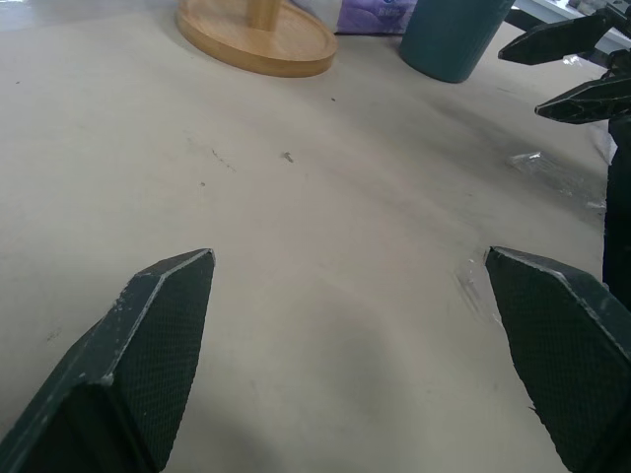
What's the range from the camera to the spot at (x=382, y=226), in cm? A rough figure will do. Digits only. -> 19
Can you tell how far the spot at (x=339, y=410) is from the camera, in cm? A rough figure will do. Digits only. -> 12
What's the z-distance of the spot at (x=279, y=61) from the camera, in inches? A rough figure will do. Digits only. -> 10
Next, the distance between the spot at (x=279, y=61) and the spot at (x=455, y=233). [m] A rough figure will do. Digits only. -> 0.16
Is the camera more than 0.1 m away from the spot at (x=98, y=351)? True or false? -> False.
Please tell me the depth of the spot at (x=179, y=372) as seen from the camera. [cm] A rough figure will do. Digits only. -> 8
